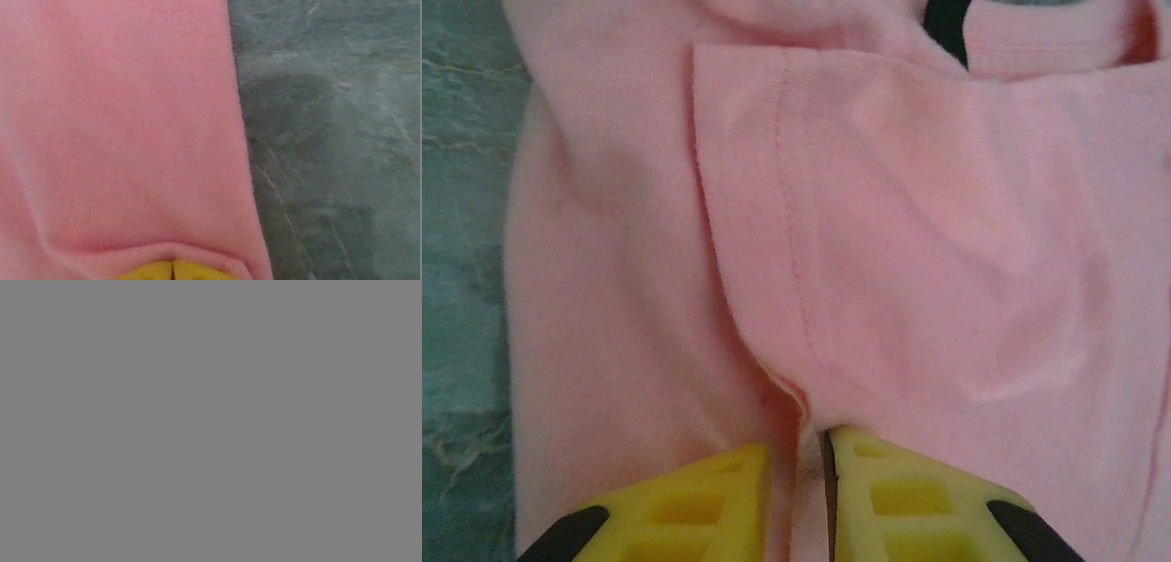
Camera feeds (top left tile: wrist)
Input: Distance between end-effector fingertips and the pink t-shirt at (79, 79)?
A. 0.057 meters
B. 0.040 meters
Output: A
